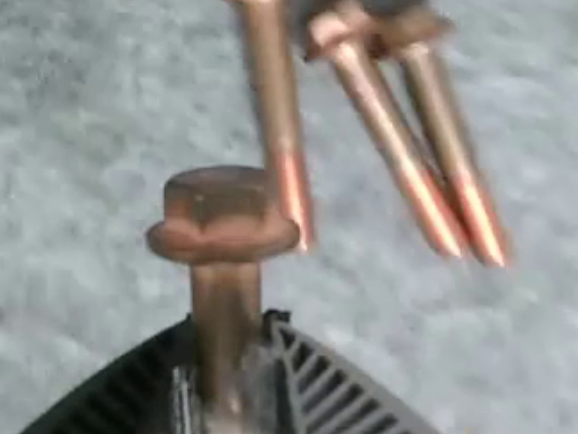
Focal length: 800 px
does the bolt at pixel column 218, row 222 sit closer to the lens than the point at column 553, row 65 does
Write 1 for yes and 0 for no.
1
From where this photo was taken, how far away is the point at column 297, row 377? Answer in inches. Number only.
4.3
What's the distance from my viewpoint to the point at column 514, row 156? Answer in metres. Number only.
0.223
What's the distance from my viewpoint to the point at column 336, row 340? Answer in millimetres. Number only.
222
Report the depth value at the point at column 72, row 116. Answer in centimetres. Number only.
19.7
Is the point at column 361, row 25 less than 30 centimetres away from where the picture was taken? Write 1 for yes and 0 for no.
1
